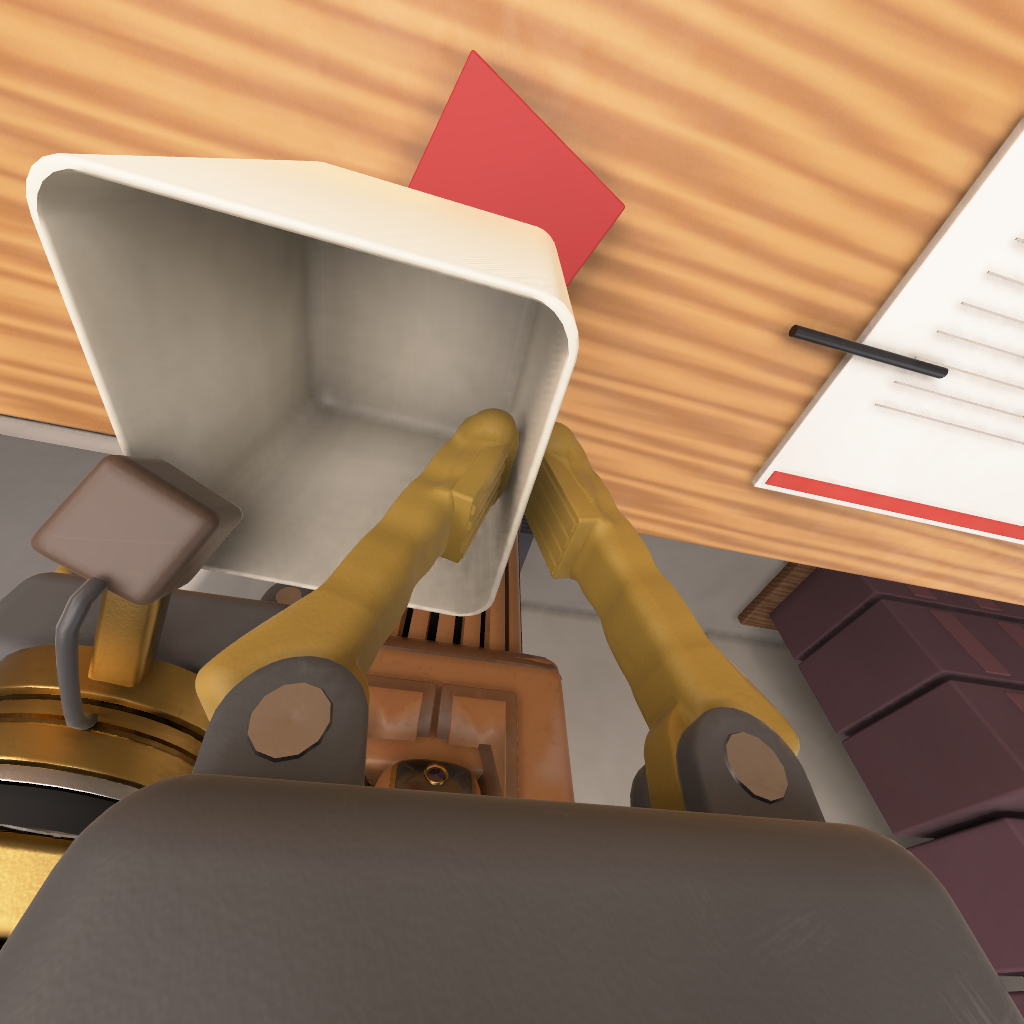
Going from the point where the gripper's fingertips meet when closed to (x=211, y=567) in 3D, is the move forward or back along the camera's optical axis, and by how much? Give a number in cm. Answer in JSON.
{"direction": "back", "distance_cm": 1.8}

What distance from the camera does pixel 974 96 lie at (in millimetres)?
346

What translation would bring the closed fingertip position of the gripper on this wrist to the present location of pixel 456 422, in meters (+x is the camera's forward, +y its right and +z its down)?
(0.060, -0.026, -0.023)

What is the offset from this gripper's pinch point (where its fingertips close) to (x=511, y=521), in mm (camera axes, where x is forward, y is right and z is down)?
(-30, -1, 20)

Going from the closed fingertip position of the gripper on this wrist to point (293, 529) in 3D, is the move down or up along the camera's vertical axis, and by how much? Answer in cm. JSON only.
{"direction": "down", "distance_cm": 2.4}

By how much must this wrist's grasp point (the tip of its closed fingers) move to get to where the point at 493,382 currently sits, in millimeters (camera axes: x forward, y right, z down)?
(47, -9, -37)

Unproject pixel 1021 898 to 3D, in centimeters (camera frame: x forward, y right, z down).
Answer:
(107.2, 127.7, 96.9)

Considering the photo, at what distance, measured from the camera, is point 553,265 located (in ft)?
0.319

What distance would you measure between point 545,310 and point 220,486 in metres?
0.115

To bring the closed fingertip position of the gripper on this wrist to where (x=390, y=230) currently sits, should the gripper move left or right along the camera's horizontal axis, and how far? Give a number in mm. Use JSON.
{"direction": "left", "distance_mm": 23}

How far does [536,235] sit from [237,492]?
4.77 inches

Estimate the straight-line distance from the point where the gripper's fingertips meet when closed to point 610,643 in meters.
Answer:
0.065

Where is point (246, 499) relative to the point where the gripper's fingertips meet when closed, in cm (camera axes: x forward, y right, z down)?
(0.3, -8.6, 1.4)

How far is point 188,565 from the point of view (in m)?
0.093

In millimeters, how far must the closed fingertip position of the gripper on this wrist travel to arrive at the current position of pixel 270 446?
91

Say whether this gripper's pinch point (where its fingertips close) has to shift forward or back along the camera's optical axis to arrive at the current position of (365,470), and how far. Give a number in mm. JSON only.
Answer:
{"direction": "forward", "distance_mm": 30}

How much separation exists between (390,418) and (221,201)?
5.08 inches

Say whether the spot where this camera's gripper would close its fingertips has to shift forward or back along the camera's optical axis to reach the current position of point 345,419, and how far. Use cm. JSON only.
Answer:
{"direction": "forward", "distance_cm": 5.3}

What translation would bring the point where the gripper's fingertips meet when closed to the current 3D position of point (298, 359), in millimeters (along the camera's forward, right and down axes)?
(31, -84, -41)

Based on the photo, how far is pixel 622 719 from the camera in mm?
1669
